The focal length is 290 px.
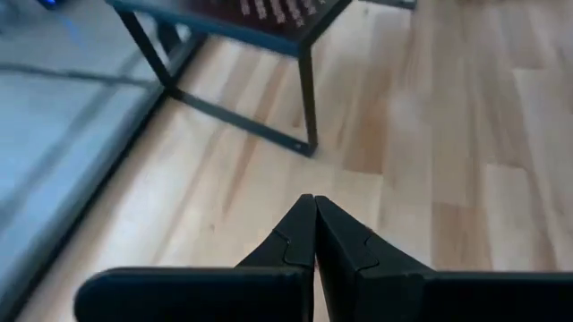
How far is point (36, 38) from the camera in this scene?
230.6cm

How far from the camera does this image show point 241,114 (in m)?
0.349

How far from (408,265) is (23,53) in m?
3.094

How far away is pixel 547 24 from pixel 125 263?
566 mm

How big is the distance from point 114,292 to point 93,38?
2.802 metres

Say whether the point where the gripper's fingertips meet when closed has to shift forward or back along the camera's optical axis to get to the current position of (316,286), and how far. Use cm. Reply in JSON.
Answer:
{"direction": "forward", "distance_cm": 12.0}

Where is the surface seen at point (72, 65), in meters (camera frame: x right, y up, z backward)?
(-1.520, 0.691, -2.022)

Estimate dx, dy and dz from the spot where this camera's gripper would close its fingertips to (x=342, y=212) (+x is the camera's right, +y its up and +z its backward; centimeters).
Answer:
(0.6, 0.4, 2.1)

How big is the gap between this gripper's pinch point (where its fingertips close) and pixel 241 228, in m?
0.169

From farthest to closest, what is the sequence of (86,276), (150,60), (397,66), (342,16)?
(342,16) > (397,66) > (150,60) > (86,276)

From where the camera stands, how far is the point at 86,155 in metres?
1.505

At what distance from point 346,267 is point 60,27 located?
3196mm

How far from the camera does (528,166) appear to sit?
0.265m

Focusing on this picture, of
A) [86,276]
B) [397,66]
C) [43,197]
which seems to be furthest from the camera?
[43,197]

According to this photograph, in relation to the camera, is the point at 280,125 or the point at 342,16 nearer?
the point at 280,125

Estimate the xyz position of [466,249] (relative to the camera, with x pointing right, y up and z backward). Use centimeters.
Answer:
(14.3, -6.9, -23.1)

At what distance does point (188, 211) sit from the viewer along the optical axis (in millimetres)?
282

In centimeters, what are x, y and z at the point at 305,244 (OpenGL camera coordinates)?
(0.4, -1.9, -6.8)

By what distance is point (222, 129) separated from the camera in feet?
1.112

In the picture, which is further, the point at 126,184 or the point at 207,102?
the point at 207,102

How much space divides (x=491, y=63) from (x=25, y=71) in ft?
9.125

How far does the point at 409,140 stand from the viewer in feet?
0.976

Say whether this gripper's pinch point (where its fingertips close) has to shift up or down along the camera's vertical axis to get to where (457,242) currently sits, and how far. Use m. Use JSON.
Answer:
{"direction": "down", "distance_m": 0.046}

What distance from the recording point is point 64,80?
1933mm

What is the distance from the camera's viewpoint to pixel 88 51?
2.104 m

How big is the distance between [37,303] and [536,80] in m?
0.544

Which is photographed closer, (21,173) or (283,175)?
(283,175)
